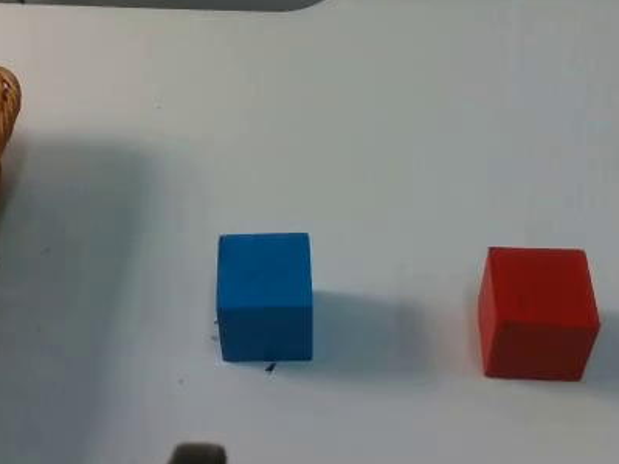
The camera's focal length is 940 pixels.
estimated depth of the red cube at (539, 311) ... 0.468 m
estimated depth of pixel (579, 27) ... 0.697 m
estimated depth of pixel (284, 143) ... 0.620 m
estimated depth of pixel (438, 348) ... 0.511 m
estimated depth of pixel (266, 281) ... 0.477 m
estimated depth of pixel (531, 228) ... 0.568 m
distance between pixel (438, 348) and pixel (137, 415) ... 0.164 m
